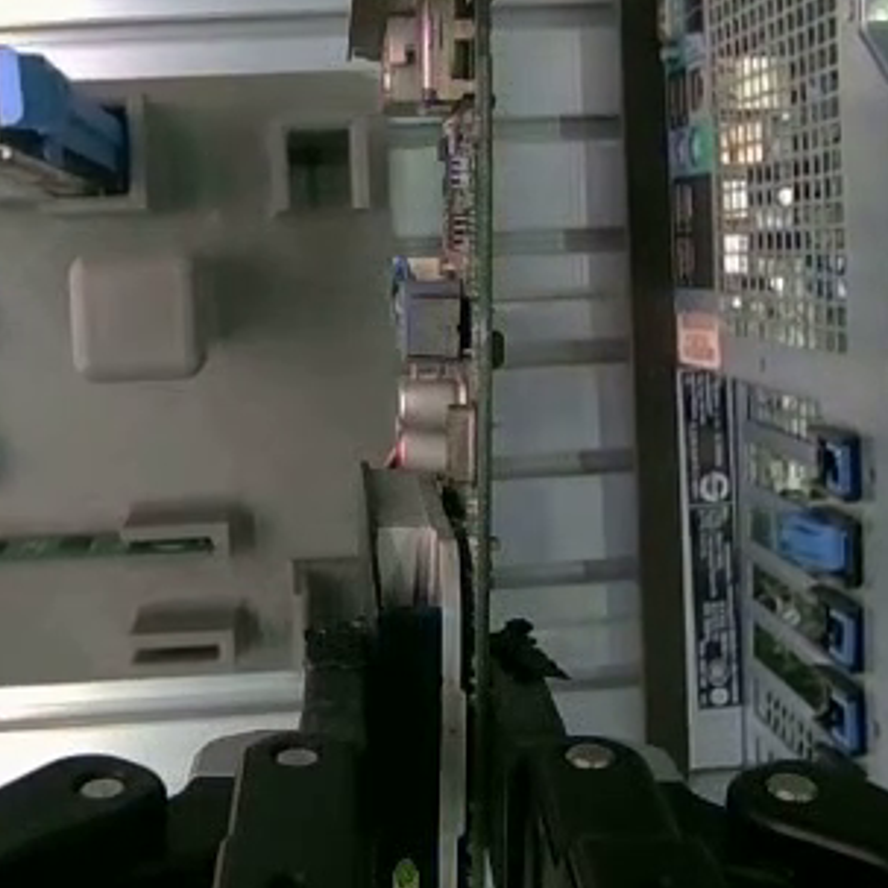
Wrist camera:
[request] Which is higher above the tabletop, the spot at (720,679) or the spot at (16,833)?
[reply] spot at (16,833)
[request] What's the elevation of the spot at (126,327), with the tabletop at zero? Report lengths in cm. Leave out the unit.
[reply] 14.2
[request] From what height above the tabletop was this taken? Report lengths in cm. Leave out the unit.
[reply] 40.1
